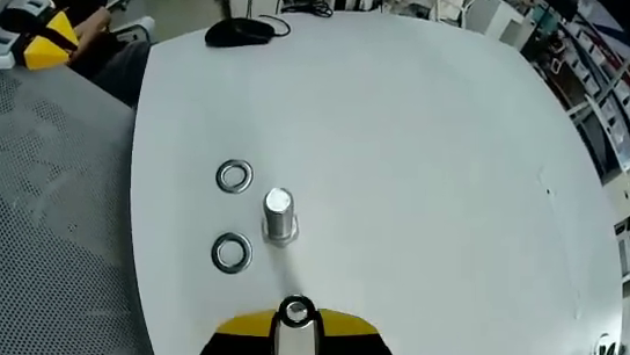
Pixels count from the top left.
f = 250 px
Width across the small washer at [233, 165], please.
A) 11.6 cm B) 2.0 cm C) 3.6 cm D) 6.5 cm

C

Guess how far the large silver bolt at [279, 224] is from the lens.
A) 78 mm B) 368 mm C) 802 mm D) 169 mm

D

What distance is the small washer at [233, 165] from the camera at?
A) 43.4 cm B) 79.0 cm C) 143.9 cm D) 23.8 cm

D

